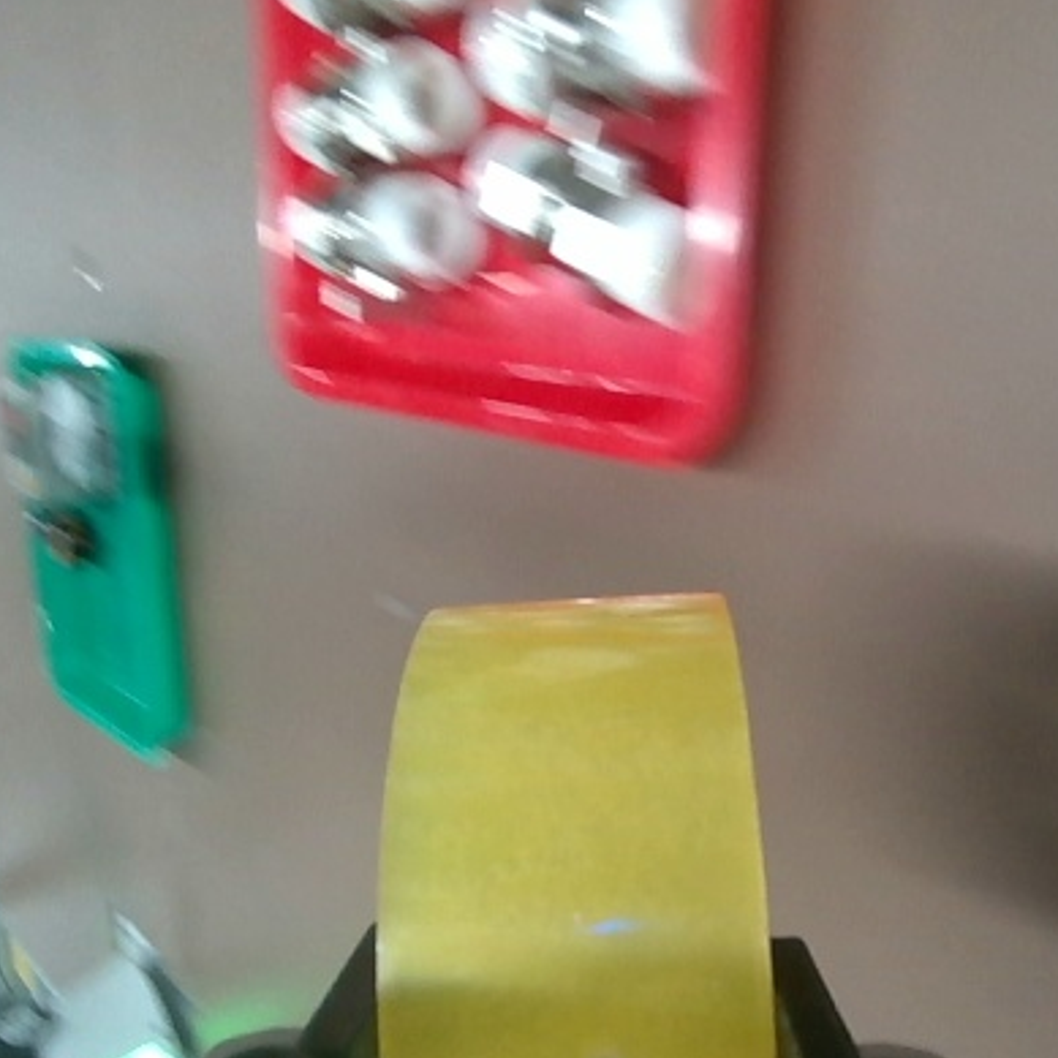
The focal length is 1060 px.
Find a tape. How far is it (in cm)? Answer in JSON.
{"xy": [572, 926], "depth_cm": 12.8}
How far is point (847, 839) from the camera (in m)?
0.405
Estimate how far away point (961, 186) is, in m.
0.326
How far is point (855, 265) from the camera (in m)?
0.357
